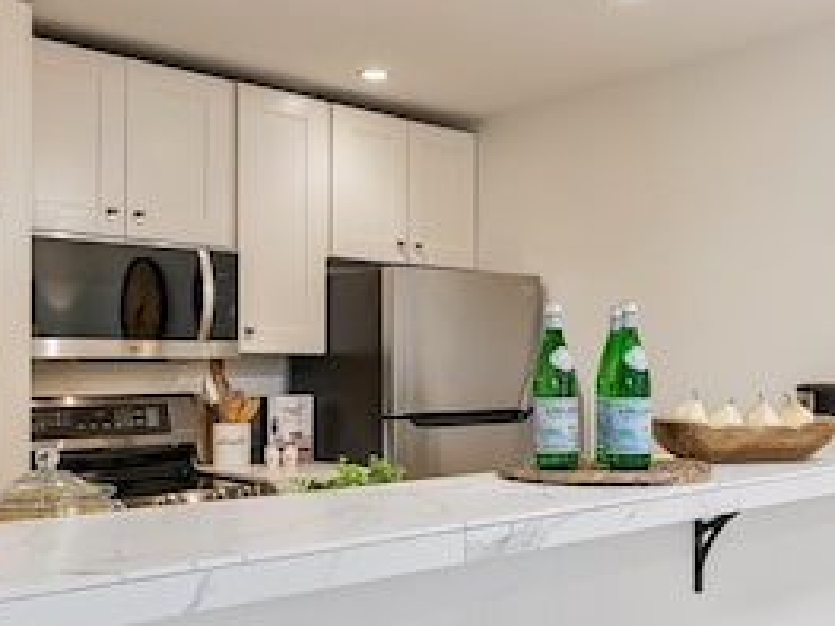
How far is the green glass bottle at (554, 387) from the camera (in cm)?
176.9
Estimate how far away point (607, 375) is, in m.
1.777
